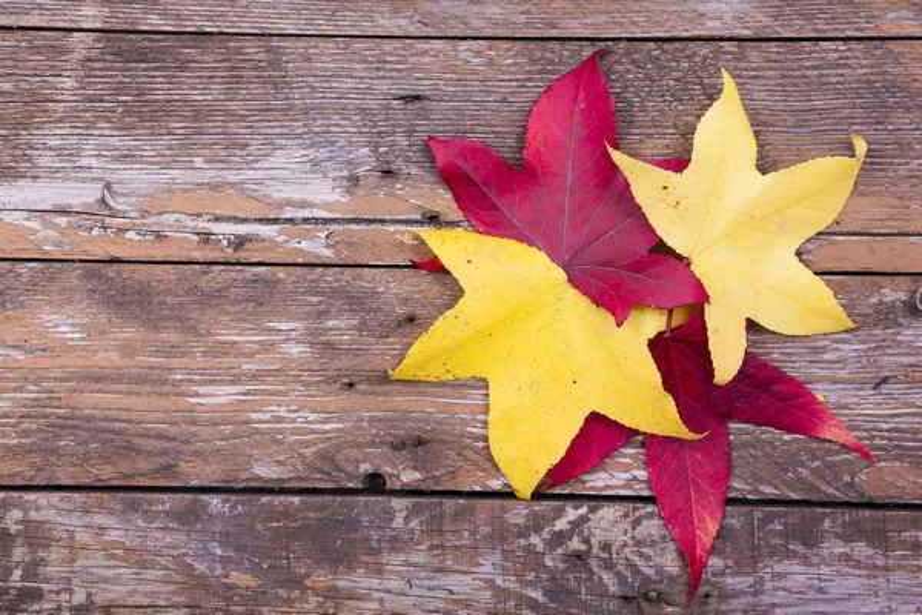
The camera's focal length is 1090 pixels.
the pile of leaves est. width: 209 mm.
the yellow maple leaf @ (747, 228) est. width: 95 mm.
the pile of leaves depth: 432 mm.
